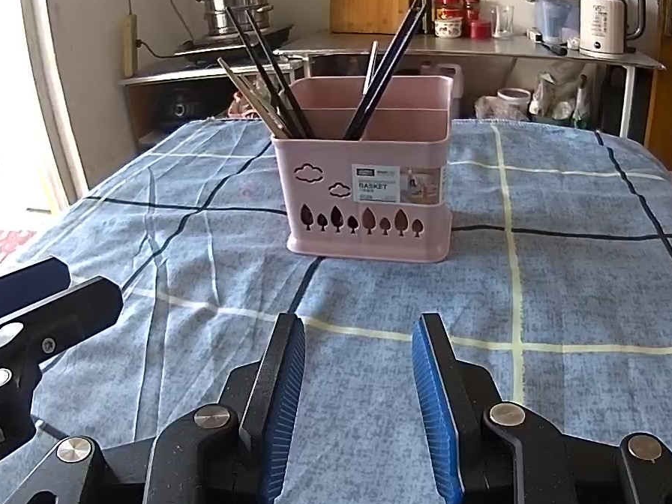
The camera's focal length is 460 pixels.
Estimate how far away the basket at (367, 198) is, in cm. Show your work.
True size: about 13.9 cm
Opposite edges: (279, 169), (445, 169)
Size in the image = 445 - 279 = 166 px
Distance from the camera = focal length * true size / size in the image = 460 * 13.9 / 166 = 38.5 cm
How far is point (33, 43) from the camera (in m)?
1.20
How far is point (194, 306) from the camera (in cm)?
35.9
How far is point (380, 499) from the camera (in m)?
0.21
